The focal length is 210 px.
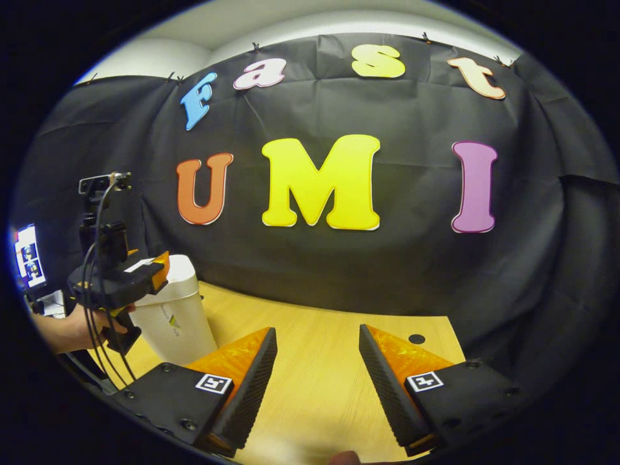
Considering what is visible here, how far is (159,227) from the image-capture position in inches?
30.36

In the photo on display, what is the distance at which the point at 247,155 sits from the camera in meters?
0.638

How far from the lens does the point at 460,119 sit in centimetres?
43.1

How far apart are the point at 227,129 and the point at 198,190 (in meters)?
0.292

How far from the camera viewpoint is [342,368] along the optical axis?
412mm

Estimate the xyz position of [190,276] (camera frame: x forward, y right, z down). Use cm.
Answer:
(37.4, -25.1, 10.3)

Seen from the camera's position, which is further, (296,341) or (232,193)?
(232,193)

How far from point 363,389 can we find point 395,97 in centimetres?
94.2

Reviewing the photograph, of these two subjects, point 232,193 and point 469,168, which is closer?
point 469,168

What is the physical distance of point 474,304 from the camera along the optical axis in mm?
500

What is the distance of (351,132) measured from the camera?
0.536 metres

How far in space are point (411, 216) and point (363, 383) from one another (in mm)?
507

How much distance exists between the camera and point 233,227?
2.280 feet

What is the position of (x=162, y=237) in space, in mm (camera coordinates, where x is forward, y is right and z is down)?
(760, -666, 18)

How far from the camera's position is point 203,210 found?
0.719 meters

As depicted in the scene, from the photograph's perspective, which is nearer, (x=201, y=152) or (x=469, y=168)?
(x=469, y=168)

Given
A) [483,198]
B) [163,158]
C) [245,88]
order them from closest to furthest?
1. [483,198]
2. [245,88]
3. [163,158]

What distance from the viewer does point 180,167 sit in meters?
0.743

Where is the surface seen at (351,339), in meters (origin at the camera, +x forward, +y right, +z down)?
(0.527, 0.119, 0.357)

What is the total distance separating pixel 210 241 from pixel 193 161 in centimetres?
38.7

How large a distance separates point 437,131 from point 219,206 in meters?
0.775

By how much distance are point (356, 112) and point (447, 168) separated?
13.16 inches

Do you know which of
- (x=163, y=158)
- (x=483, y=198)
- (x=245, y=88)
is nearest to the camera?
(x=483, y=198)
